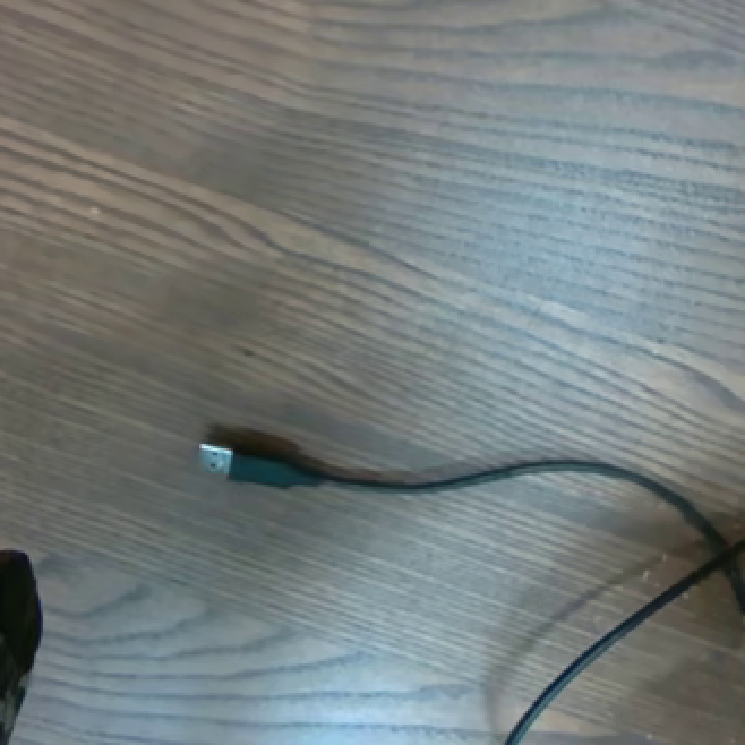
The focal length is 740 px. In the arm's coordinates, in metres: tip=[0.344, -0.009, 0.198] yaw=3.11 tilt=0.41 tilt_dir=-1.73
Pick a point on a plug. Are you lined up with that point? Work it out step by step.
Plug: at (220, 458)
Spot straight below the gripper: (376, 394)
Error right in the image ≈ -0.061 m
Error up in the image ≈ -0.026 m
Image right, in the arm's axes = (cos(yaw), sin(yaw)) = (cos(3.11), sin(3.11)) = (-1.000, 0.032)
Image up, in the arm's axes = (-sin(yaw), cos(yaw)) = (-0.032, -1.000)
Move = error right × image right + error up × image up = -0.061 × (-1.000, 0.032) + (-0.026) × (-0.032, -1.000) = (0.062, 0.024) m
Target = tip + move = (0.344, -0.009) + (0.062, 0.024) = (0.406, 0.015) m
Distance to move = √(0.062² + 0.024²) = 0.066 m
Lined up (within 0.02 m)? 0.066 ≥ 0.02, so no
